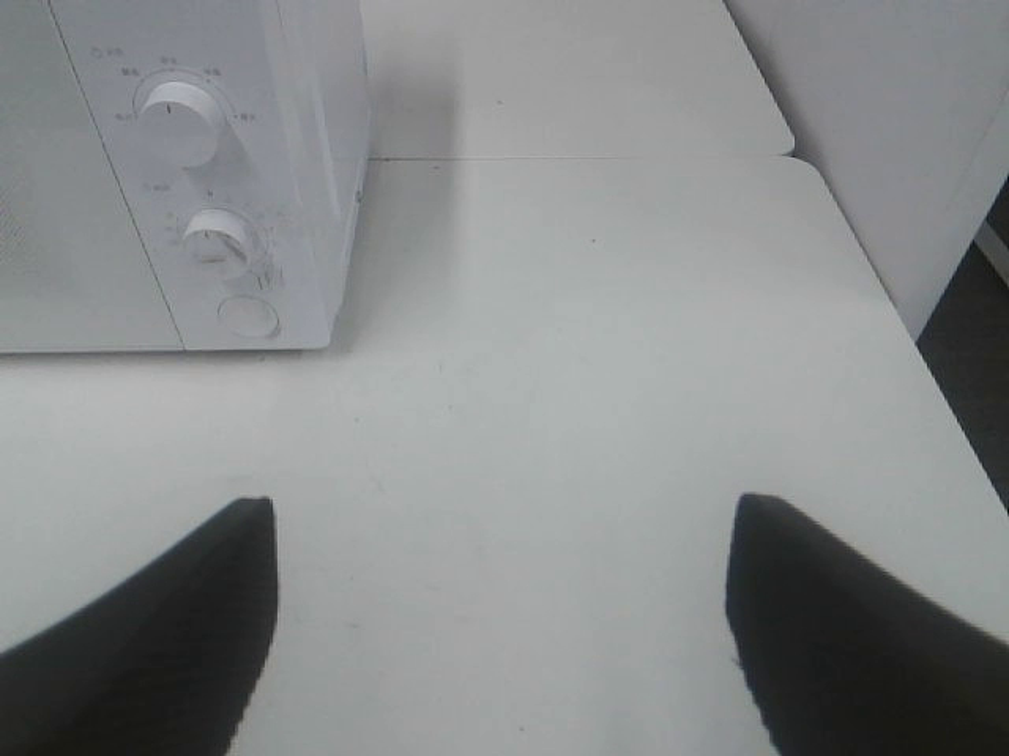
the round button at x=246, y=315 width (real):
36 mm
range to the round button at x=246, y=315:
489 mm
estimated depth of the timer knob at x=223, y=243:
427 mm
